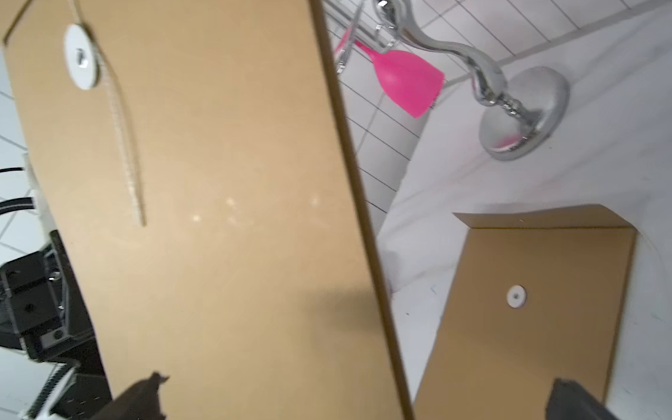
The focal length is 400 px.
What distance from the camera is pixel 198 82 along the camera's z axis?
0.119 metres

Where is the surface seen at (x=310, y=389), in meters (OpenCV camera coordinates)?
(-0.008, 0.054, 0.136)

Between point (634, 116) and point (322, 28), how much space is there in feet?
1.634

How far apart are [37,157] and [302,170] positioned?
0.727 ft

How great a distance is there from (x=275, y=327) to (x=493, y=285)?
0.448 m

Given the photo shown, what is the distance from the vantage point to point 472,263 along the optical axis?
57.2 centimetres

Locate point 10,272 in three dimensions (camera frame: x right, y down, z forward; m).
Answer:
(-0.228, 0.039, 0.295)

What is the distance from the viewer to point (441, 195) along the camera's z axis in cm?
72.6

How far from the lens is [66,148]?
0.211 metres

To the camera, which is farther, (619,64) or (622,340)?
(619,64)

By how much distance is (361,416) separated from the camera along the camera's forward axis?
0.124 meters

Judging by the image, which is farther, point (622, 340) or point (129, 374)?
point (622, 340)

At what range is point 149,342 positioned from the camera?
21.0 centimetres

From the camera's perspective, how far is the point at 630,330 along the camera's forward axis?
352 mm

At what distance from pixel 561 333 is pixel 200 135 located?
16.58 inches

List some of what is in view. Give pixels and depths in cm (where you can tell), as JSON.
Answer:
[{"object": "pale string", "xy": [126, 153]}, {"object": "bag", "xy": [223, 189], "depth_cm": 12.7}]

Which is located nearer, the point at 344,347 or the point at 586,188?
the point at 344,347

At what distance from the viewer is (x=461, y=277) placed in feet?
1.903
